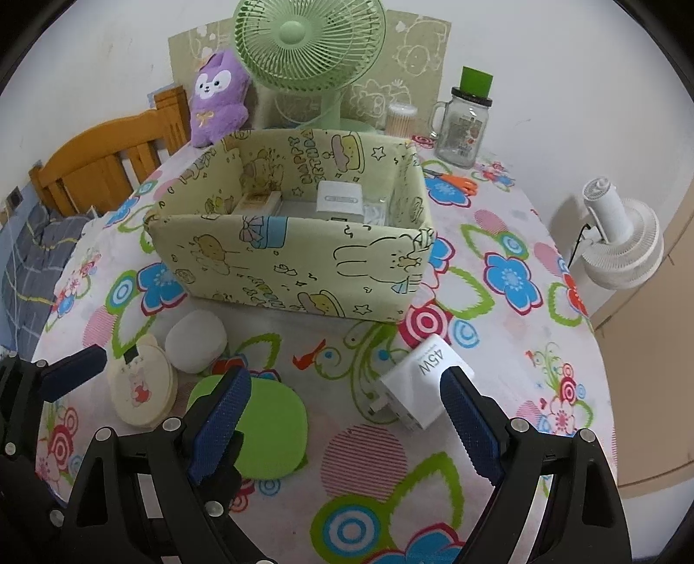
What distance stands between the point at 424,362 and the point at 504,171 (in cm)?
47.5

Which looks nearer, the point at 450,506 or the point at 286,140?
the point at 450,506

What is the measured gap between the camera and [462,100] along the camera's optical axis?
31.3cm

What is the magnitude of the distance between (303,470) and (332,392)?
61mm

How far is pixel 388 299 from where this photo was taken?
0.604 ft

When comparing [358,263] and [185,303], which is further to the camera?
[185,303]

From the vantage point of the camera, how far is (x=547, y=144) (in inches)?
16.98

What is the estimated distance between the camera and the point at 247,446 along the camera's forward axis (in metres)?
0.150

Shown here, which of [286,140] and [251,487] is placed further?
[286,140]

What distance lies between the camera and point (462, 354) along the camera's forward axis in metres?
0.203

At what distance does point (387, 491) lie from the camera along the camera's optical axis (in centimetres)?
14.3

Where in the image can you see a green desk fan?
[310,41]

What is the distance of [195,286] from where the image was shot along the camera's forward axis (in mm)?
200

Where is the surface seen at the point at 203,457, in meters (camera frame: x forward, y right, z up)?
(0.064, -0.044, -0.050)

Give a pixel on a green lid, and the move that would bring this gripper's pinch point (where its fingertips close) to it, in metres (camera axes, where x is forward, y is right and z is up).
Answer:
(248, 427), offset (0.029, -0.067, -0.052)

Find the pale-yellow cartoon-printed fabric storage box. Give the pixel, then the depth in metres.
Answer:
(299,260), 0.157 metres

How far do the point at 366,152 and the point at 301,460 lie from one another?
27.1 cm

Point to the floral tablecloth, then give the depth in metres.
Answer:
[498,329], 0.218 metres

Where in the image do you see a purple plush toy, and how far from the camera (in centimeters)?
[218,95], 35.4 centimeters

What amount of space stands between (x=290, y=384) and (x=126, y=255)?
0.907 feet

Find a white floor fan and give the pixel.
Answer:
(620, 242)

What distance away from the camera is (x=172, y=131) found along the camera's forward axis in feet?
1.461

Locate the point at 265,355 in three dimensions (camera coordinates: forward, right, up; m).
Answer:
(0.197, -0.061, -0.045)
